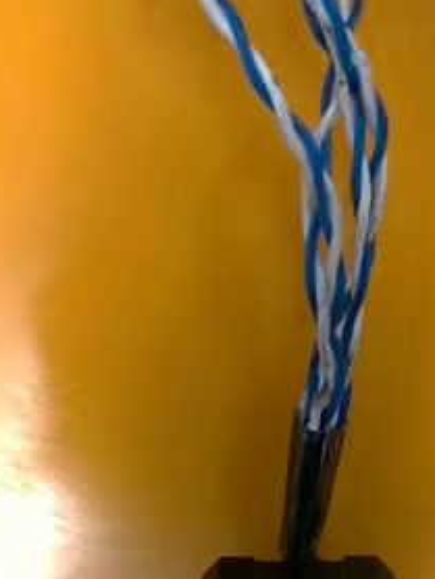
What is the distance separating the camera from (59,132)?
0.317ft

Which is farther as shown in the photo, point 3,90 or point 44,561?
point 44,561

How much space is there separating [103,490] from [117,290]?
1.10 inches

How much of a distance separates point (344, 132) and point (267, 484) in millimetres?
47

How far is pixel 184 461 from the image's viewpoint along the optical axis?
0.361 feet

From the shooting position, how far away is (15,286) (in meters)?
0.104

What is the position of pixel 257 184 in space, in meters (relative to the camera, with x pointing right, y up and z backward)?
(0.005, 0.012, -0.096)

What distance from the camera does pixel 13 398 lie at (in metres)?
0.110

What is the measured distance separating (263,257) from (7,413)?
3.9 centimetres

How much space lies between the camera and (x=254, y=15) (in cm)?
8.9

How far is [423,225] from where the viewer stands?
9.6 cm

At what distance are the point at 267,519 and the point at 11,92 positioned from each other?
6.3cm

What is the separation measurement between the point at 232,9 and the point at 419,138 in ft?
0.085

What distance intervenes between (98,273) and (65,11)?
0.031 meters

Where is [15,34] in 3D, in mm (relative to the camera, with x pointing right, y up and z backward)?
(-23, 29, -93)

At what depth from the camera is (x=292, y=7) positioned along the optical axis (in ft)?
0.290

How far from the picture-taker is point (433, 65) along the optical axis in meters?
0.089

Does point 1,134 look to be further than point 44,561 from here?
No

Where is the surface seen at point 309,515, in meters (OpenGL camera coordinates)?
(0.012, -0.029, -0.110)

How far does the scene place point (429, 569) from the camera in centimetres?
11.2

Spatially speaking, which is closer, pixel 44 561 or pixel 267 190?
pixel 267 190
